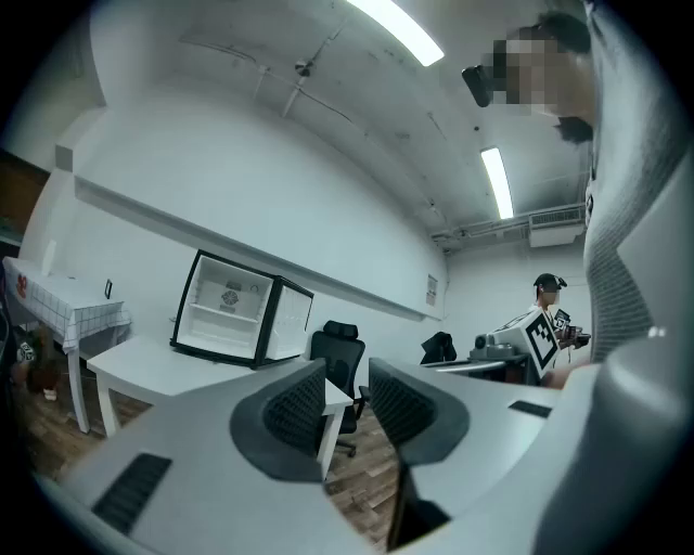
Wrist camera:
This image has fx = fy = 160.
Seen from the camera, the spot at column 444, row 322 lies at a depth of 3.12 m.
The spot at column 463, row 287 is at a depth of 3.06 m.
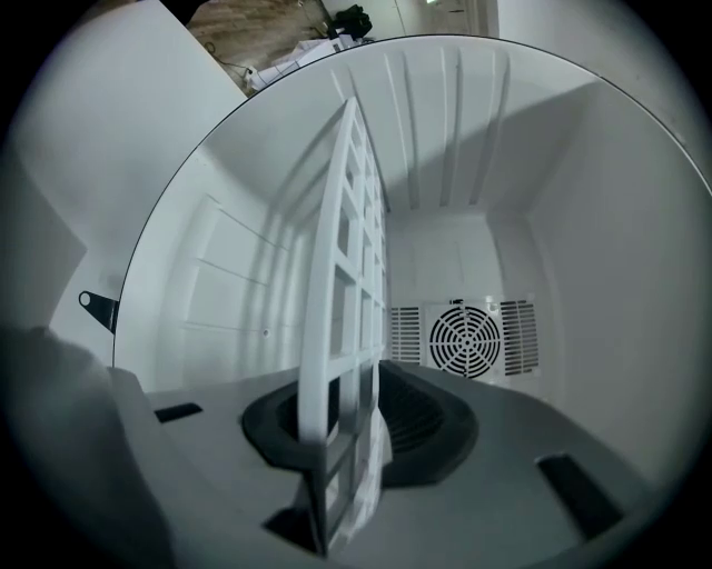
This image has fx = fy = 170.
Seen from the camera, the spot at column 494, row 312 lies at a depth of 0.16 m.
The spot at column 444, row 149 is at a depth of 0.13 m.
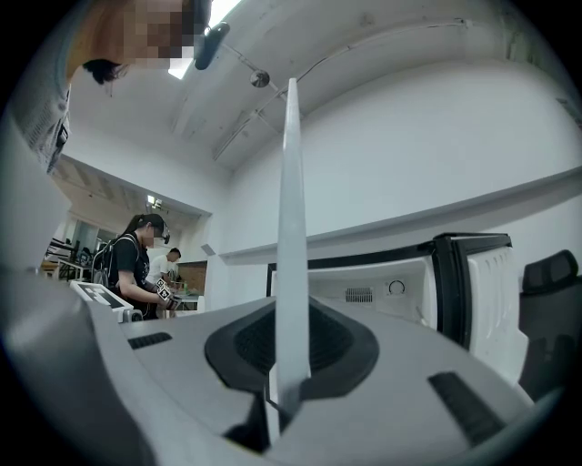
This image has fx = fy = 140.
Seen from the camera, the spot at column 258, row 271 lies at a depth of 1.37 m.
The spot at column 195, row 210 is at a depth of 1.92 m.
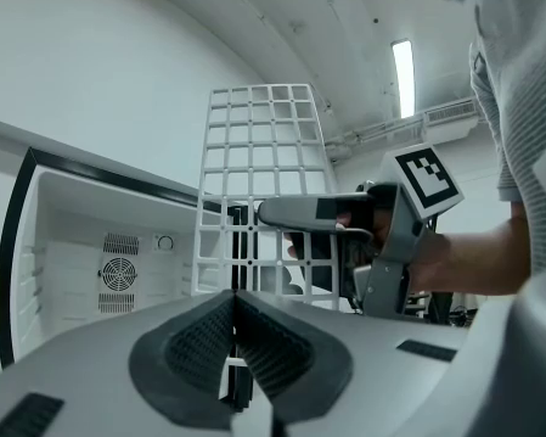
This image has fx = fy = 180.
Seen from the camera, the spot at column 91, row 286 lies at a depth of 0.27 m.
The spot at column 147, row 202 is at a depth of 0.26 m.
